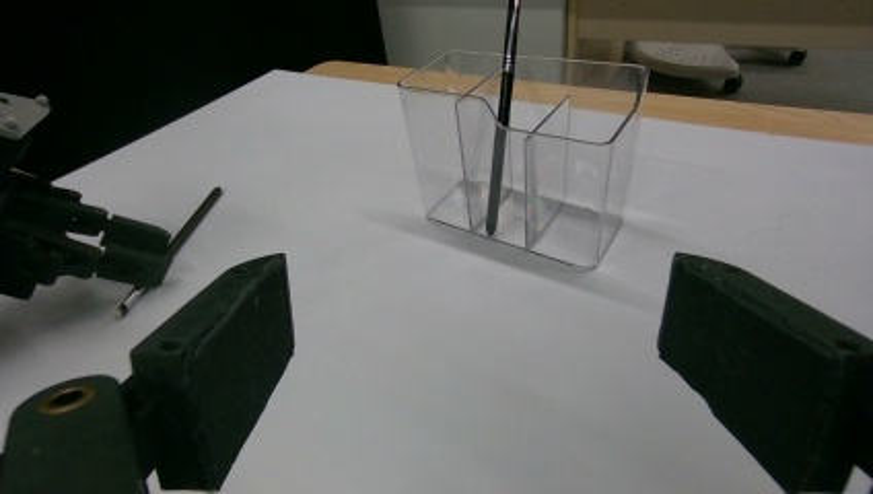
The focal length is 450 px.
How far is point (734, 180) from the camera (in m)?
0.310
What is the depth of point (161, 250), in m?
0.325
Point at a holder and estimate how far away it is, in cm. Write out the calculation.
Pixel: (577, 97)
Edge pixels: (494, 239), (526, 59)
Span in the image = √((526 − 494)² + (239 − 59)²) = 183 px
Actual span ≈ 11.3 cm
Distance = focal length × actual span / span in the image = 450 × 11.3 / 183 = 27.8 cm
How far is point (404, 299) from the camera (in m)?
0.272
